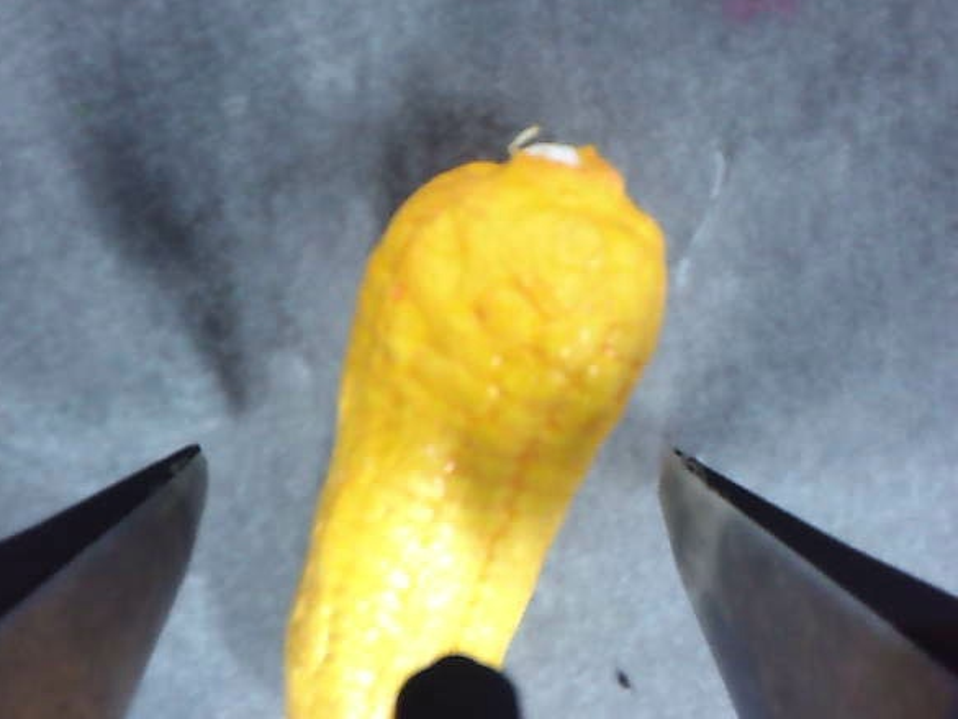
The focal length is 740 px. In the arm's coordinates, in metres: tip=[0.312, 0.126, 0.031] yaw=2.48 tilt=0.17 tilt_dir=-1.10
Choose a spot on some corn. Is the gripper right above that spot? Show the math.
Corn: at (483, 426)
Spot straight below the gripper: (453, 500)
Offset right in the picture ≈ 0.006 m
Offset up in the picture ≈ 0.023 m
Picture right, in the arm's axes = (cos(yaw), sin(yaw)) = (cos(2.48), sin(2.48)) = (-0.789, 0.614)
Picture up, in the arm's axes = (-sin(yaw), cos(yaw)) = (-0.614, -0.789)
Move = offset right * picture right + offset up * picture up = 0.006 * (-0.789, 0.614) + 0.023 * (-0.614, -0.789) = (-0.019, -0.014) m
Goal = tip + move = (0.312, 0.126) + (-0.019, -0.014) = (0.293, 0.112) m
Distance to move = sqrt((-0.019)^2 + (-0.014)^2) = 0.024 m
Lined up (within 0.02 m)? 0.024 >= 0.02, so no
